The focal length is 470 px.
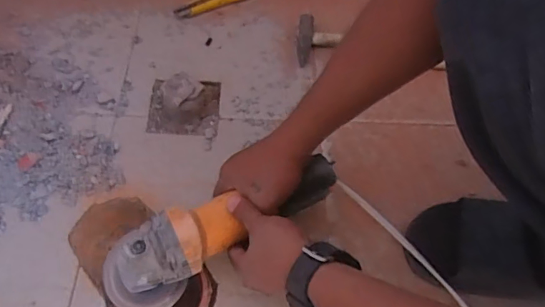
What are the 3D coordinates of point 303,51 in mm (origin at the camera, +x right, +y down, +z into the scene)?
(49, -165, 762)

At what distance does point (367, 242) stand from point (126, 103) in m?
0.400

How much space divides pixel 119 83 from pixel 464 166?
1.725 feet

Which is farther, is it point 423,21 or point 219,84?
point 219,84

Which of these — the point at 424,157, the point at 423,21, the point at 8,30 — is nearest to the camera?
the point at 423,21

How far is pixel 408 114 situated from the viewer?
0.712m

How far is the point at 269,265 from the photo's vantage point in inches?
17.67

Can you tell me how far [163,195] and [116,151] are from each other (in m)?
0.100

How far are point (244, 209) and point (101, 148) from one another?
274 millimetres

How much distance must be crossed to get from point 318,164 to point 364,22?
0.181 meters

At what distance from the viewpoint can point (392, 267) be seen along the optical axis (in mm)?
588

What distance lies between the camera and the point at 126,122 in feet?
2.247

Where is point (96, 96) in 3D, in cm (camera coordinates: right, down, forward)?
(-27.2, -8.7, 70.6)

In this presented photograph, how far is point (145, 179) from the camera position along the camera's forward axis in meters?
0.633

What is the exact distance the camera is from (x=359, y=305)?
1.147ft

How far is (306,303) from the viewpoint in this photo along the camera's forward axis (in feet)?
1.313

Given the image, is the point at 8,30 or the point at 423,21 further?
the point at 8,30

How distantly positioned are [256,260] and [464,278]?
0.254 meters

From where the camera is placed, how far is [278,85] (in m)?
0.740

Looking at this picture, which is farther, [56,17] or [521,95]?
[56,17]

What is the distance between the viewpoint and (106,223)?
632 millimetres

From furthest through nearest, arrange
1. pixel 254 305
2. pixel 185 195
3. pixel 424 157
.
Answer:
pixel 424 157 > pixel 185 195 > pixel 254 305

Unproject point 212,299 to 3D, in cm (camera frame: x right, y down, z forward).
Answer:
(-6.9, 16.6, 54.7)
